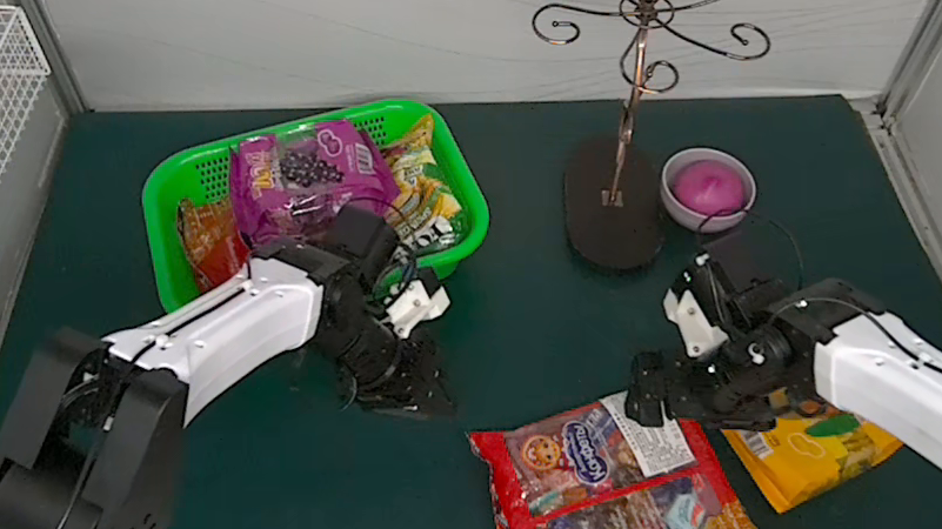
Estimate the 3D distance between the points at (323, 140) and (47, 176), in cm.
42.2
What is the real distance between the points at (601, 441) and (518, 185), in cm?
31.4
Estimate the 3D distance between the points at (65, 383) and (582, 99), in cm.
91.8
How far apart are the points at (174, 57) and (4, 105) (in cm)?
44.8
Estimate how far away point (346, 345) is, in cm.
75.3
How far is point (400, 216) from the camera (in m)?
1.04
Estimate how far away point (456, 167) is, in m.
1.06
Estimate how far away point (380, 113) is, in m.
1.12
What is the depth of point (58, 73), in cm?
118.6
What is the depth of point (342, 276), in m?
0.68
